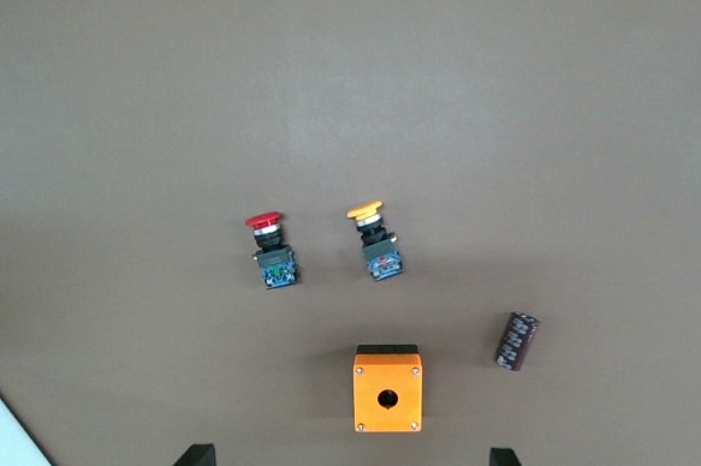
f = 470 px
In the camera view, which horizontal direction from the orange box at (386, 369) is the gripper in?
Left

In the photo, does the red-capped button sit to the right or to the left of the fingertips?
Left

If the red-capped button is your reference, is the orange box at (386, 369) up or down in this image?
Down

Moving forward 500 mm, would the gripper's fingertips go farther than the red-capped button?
Yes

